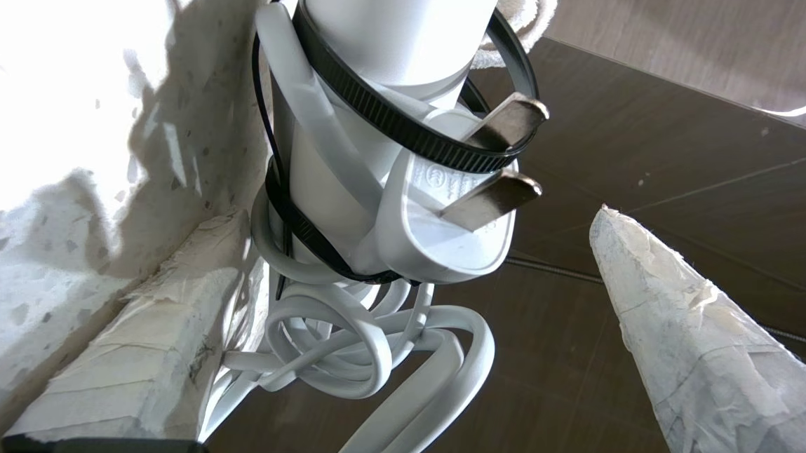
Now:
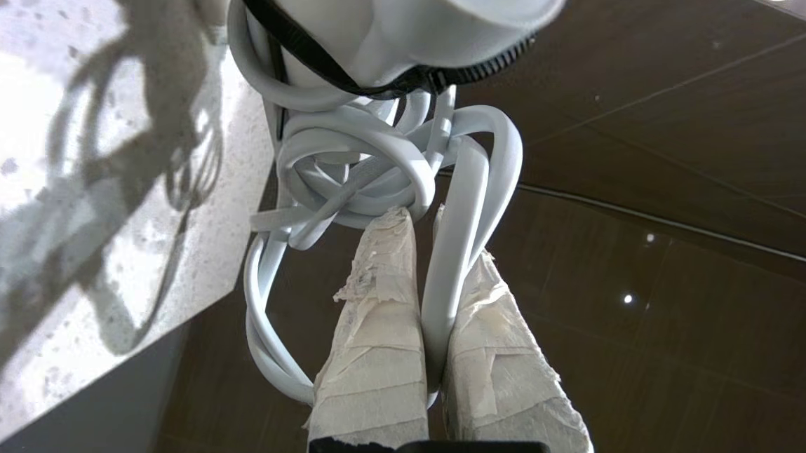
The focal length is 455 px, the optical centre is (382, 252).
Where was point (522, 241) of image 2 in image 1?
[563, 322]
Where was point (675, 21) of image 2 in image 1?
[706, 131]
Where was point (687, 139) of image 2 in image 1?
[730, 234]
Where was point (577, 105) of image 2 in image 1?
[616, 197]
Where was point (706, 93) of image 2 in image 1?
[744, 193]
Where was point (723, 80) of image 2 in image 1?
[760, 182]
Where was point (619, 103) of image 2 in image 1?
[657, 197]
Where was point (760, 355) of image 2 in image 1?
out of view
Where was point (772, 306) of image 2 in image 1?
out of view
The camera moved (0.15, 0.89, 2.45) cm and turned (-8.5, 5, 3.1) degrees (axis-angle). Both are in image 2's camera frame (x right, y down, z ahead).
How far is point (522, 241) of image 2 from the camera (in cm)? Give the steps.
Match in image 1: (563, 322)
Lens distortion: small
Corrected for the turn = (563, 322) rotated by (8.5, -5, -3.1) degrees = (518, 244)
Disparity in x = 518 - 522 = -4 px, too small to triangulate
Depth by eye ≈ 97.5 cm
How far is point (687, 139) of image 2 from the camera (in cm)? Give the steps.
Match in image 1: (730, 234)
Lens distortion: small
Corrected for the turn = (730, 234) rotated by (8.5, -5, -3.1) degrees = (674, 151)
Disparity in x = 674 - 687 = -13 px
Pixels from centre = 674 - 382 = 292 px
Depth = (focal length · move right - pixels from centre · move ahead) / disparity = (455 · 0.15 - 292 · 2.45) / (-13) = (68.25 - 715.4) / (-13) = -647.15 / (-13) = 49.8 cm
